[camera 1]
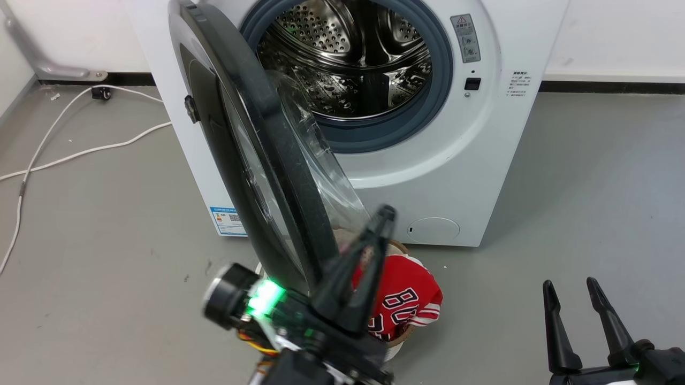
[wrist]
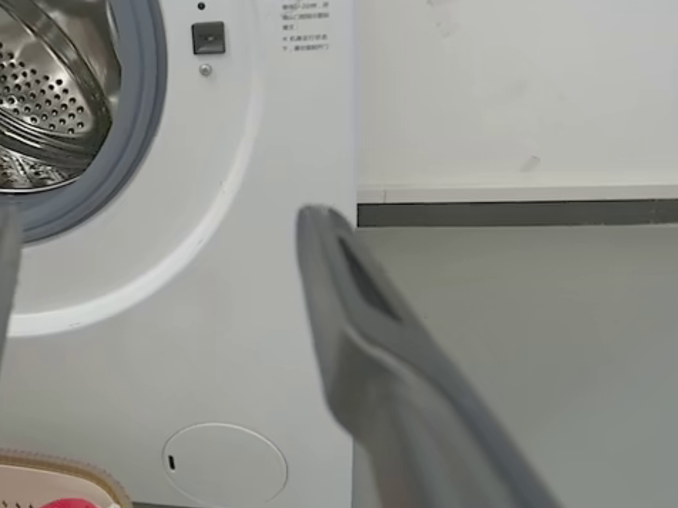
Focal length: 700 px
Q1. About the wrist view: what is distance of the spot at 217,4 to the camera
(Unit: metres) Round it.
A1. 0.45 meters

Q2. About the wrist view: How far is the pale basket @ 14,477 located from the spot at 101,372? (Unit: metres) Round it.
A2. 0.12 meters

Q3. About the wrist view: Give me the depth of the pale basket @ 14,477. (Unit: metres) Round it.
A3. 0.57 meters

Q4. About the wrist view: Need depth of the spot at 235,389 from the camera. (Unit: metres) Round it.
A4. 0.60 meters

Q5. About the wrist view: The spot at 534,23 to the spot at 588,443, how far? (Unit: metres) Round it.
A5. 0.56 meters

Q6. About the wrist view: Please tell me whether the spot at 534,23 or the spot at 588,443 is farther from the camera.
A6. the spot at 534,23

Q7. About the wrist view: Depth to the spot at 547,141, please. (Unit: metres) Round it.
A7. 1.15 meters

